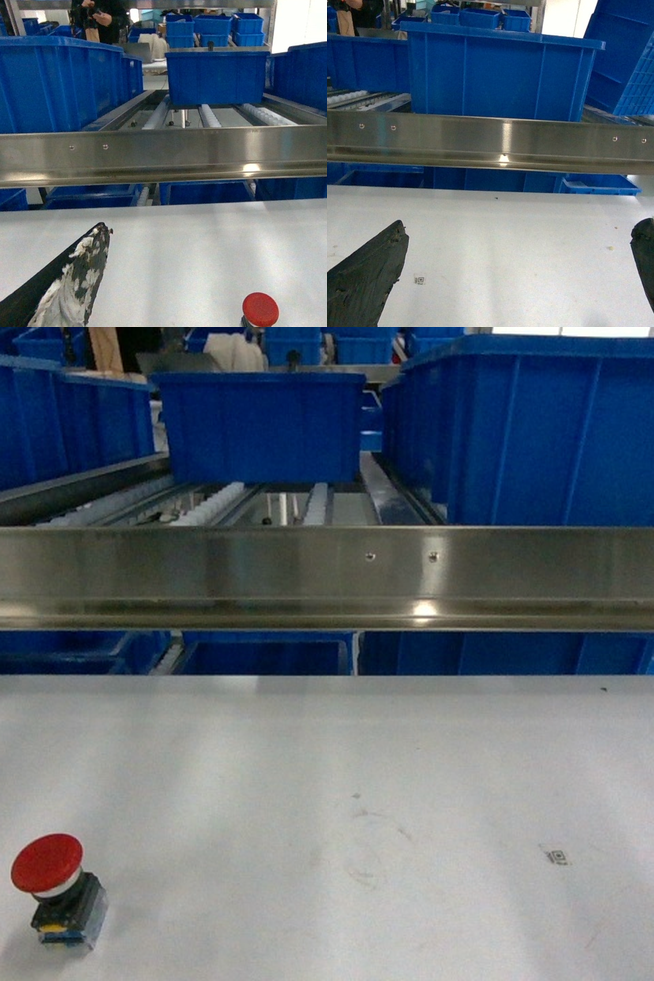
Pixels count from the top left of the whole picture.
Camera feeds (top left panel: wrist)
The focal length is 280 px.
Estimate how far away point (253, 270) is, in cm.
42.6
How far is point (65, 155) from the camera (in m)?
0.463
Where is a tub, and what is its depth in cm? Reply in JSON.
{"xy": [50, 82], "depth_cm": 43.9}
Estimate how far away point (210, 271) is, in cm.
42.3
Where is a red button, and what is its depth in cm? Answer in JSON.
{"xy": [259, 310], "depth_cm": 28.8}
